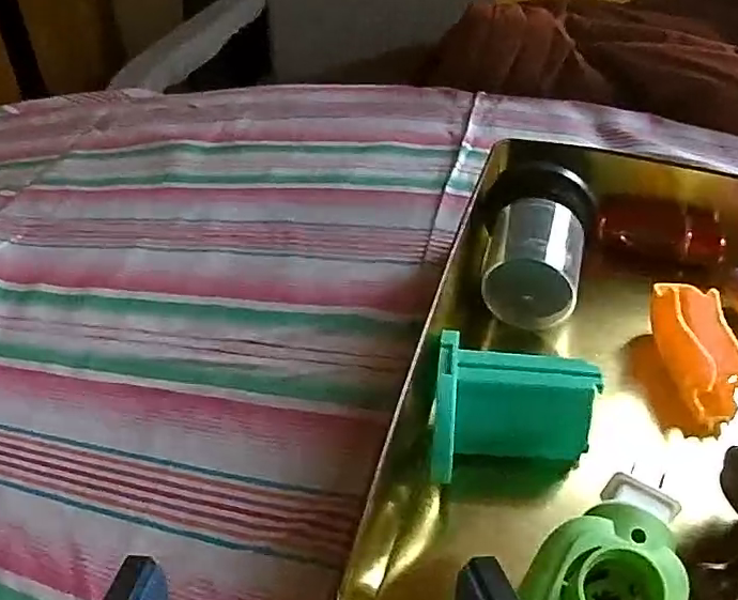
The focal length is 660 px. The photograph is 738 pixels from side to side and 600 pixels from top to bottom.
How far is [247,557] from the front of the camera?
220 millimetres

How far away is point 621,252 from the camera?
1.105 feet

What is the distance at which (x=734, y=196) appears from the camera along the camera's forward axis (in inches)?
12.29

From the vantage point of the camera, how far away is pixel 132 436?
27.1cm

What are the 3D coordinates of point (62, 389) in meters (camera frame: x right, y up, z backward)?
(-0.151, -0.042, -0.298)

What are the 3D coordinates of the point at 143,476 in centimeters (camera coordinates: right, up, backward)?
(-9.3, -7.2, -25.3)

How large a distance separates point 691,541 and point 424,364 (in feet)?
0.389

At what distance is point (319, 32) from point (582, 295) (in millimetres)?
848

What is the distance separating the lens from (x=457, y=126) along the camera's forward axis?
47.0 centimetres

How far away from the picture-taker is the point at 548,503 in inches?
8.78

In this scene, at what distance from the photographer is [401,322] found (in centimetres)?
31.1

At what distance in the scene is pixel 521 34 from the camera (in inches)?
19.61

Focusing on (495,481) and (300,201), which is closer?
(495,481)

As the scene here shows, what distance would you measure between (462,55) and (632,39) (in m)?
0.150

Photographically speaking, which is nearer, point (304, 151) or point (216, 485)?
point (216, 485)

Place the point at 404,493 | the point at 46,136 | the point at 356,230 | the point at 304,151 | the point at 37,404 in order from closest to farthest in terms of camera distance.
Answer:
the point at 404,493 → the point at 37,404 → the point at 356,230 → the point at 304,151 → the point at 46,136

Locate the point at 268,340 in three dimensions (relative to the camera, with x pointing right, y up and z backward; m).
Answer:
(-0.048, -0.019, -0.311)

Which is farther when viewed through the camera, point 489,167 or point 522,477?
point 489,167

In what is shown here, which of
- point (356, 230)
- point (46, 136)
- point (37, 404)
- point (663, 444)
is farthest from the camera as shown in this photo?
point (46, 136)

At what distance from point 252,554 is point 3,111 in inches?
26.21

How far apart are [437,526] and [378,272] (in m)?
0.157

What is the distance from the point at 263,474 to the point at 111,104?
0.495 metres

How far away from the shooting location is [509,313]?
0.283 meters
